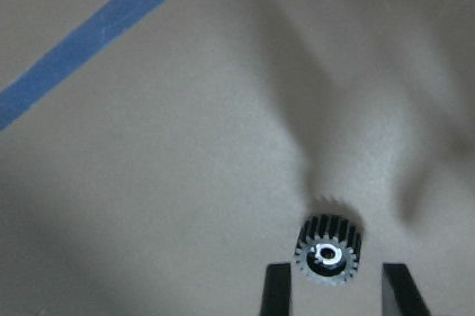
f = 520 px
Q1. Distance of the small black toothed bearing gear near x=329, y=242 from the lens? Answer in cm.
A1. ~16.8 cm

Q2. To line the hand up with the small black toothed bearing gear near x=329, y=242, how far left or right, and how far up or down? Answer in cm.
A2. Left 0.2 cm; up 1.5 cm

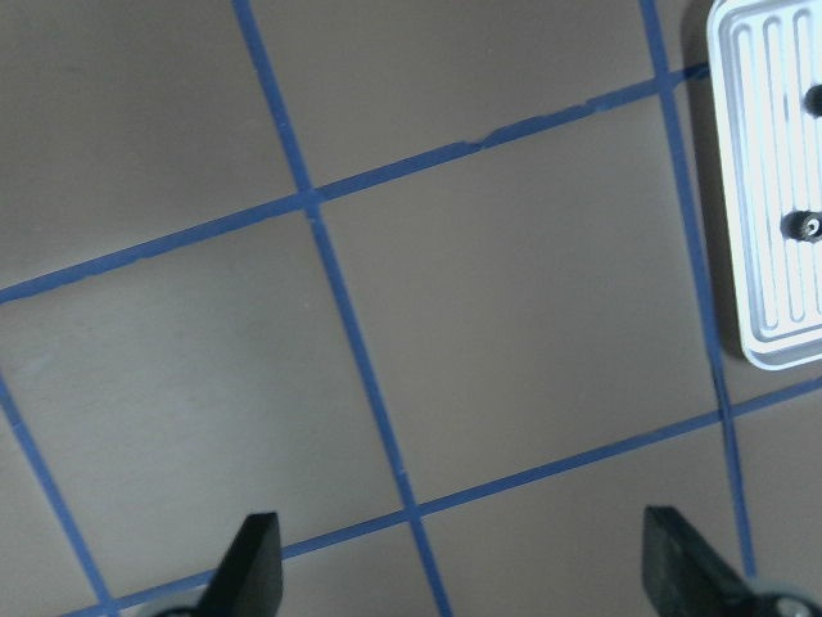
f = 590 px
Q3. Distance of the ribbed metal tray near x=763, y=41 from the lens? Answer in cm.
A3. ~38.1 cm

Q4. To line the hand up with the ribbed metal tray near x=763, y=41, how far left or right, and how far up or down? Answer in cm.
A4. Right 21.3 cm; up 20.9 cm

